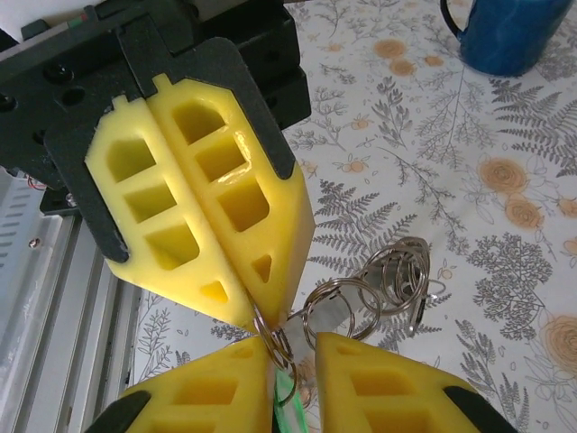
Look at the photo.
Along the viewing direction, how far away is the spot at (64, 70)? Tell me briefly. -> Somewhere near 9.1 centimetres.
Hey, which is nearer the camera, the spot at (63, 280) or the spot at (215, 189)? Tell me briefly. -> Looks like the spot at (215, 189).
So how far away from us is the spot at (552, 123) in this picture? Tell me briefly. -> Estimated at 34.2 centimetres.
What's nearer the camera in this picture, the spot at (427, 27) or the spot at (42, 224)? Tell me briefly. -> The spot at (42, 224), I think.
